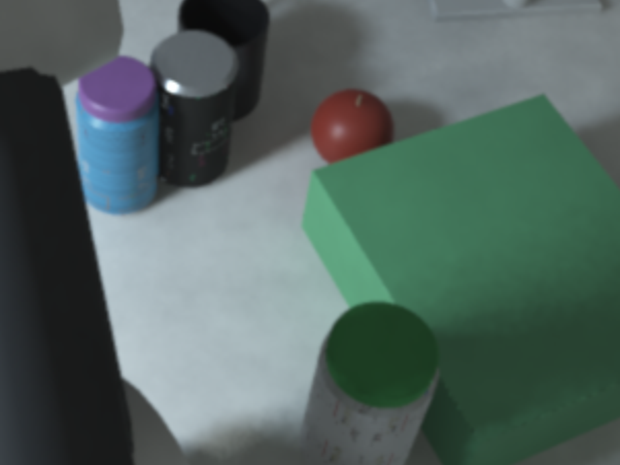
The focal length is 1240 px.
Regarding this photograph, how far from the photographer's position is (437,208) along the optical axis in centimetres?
91.7

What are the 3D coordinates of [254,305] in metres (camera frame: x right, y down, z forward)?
(-0.042, 0.055, 0.938)

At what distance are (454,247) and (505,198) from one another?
64mm

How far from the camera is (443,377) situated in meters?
0.836

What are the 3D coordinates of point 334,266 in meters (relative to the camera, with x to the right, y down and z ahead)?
(0.019, 0.026, 0.946)

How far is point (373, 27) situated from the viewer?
112.2cm

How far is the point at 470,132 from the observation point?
3.162 ft

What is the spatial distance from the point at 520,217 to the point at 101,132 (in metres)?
0.313

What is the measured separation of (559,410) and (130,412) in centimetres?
29.1

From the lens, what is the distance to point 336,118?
979mm

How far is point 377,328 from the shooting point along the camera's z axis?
2.556ft

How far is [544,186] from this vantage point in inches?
37.06

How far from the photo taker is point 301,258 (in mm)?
968
